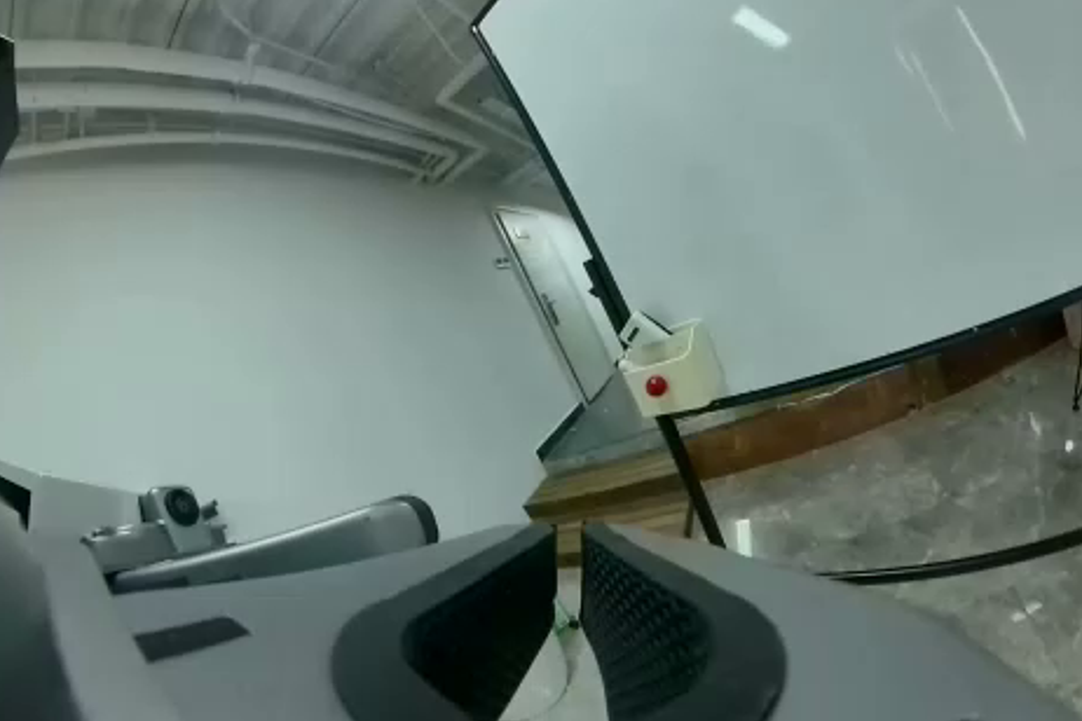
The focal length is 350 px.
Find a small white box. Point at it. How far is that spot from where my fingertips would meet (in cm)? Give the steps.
Where the fingertips would meet: pixel (543, 511), depth ≈ 10.7 cm
Small white box: pixel (673, 373), depth ≈ 52.3 cm
Ahead = object depth - fingertip depth = 52.3 - 10.7 = 41.6 cm
Right of the fingertips ≈ 17.1 cm
Down from the fingertips ≈ -1.0 cm
Straight-line distance = √(ahead² + right² + down²) = √(41.6² + 17.1² + (-1.0)²) = 45.0 cm
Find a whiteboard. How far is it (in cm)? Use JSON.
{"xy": [839, 127], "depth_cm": 33.6}
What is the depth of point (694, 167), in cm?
46.4
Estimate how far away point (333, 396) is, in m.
1.531
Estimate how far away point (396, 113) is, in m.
1.779
